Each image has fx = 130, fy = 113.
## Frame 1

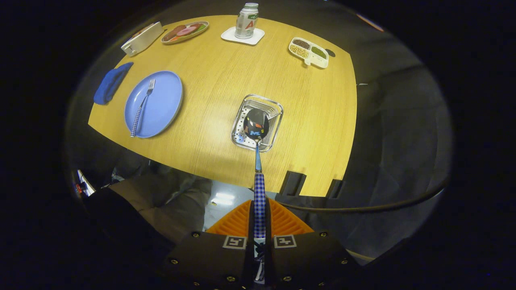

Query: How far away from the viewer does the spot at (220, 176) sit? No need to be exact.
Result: approximately 32 centimetres
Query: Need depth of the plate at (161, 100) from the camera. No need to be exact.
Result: approximately 25 centimetres
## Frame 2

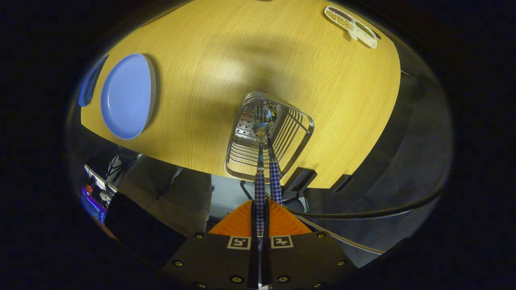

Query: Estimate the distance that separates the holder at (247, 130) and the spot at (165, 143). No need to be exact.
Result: approximately 19 centimetres
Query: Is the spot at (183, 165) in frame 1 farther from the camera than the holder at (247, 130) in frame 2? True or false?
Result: true
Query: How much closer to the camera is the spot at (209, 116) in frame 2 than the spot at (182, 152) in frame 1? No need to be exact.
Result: 8 centimetres
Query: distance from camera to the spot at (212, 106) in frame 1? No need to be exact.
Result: approximately 29 centimetres
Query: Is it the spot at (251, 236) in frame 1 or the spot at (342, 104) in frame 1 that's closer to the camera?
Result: the spot at (251, 236) in frame 1
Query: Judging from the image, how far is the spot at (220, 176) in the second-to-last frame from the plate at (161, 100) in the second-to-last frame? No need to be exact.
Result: approximately 29 centimetres
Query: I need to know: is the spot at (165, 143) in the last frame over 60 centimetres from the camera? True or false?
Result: false
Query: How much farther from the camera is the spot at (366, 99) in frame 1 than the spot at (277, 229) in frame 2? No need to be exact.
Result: 35 centimetres
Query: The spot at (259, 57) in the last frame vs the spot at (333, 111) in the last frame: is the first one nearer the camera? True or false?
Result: true
